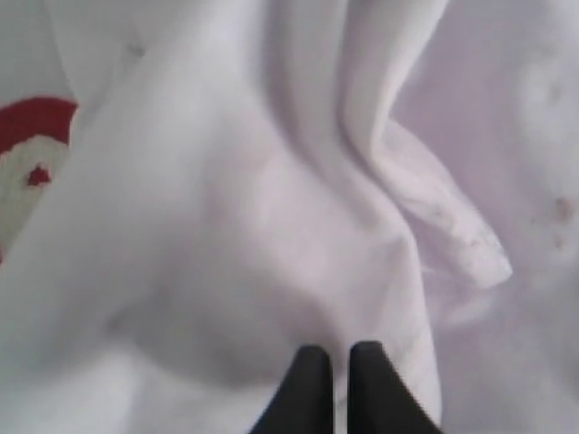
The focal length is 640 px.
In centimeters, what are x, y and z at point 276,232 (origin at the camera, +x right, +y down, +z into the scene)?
(-0.3, 0.4, 14.5)

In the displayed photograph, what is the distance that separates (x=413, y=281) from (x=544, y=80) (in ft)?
0.176

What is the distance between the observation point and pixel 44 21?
0.192 meters

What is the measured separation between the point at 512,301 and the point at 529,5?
69 millimetres

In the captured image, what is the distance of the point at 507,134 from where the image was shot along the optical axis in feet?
0.475

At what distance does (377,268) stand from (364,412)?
5.7 cm

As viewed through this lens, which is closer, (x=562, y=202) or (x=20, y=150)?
(x=562, y=202)

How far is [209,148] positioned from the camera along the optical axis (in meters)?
0.145

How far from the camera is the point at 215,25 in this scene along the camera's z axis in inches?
5.54

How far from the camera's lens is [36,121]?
7.76 inches

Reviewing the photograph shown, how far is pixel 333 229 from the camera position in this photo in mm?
145

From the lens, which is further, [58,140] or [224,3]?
[58,140]

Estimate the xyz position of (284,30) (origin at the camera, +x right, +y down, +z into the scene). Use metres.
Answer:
(-0.001, -0.042, 0.143)

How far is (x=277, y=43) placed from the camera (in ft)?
0.473

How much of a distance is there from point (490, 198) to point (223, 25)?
73 mm

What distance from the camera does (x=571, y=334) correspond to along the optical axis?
151 millimetres

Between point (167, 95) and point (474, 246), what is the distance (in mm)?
77

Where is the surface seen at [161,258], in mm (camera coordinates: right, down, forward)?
(-30, 10, 151)

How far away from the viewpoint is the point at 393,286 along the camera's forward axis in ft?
0.467

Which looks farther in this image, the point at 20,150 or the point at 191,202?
the point at 20,150
